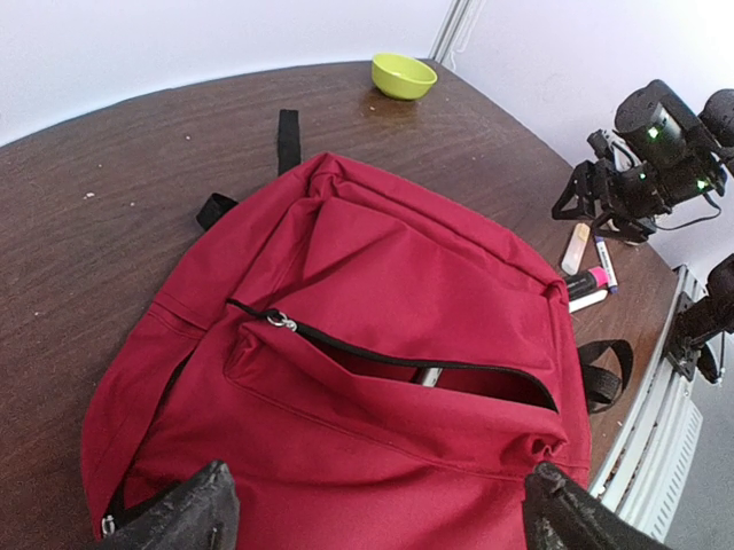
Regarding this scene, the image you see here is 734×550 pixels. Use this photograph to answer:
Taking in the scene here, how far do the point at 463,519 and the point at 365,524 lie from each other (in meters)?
0.062

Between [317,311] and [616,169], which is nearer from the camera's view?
[317,311]

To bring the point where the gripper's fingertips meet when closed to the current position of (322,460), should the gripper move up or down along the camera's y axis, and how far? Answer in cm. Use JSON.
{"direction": "down", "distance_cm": 5.1}

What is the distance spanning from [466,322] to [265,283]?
6.22 inches

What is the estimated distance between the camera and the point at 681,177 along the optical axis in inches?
11.18

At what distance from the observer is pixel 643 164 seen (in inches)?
12.76

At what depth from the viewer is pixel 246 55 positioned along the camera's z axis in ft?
1.700

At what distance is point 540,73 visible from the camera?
0.676 m

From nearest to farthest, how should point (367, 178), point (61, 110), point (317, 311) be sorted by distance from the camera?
point (317, 311)
point (367, 178)
point (61, 110)

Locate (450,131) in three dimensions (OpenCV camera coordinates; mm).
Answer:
(117, -250, 579)

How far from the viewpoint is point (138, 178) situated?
34.6 centimetres

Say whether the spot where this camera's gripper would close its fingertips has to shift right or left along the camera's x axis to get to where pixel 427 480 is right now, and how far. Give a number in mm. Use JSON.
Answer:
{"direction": "right", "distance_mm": 30}

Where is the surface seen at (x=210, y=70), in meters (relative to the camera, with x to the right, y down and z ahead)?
(-0.257, -0.334, 0.495)

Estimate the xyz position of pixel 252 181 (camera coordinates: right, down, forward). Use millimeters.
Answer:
(-133, -113, 389)

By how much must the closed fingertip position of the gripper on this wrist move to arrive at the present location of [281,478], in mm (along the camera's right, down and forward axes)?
(-56, 58, 108)

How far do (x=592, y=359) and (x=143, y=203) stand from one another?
0.473 metres

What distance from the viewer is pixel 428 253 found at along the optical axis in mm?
323

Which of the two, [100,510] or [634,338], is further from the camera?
[634,338]

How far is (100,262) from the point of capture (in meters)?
0.282

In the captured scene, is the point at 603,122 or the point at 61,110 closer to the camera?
the point at 61,110

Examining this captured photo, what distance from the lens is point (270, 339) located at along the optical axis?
0.221m

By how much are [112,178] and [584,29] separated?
2.684ft

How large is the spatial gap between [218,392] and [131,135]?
0.352 m

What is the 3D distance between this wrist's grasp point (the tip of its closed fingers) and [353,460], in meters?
0.136

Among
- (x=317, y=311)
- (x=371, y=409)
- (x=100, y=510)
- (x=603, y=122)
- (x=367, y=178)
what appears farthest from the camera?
(x=603, y=122)

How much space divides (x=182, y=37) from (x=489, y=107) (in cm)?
57.1

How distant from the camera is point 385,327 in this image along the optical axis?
0.264 meters
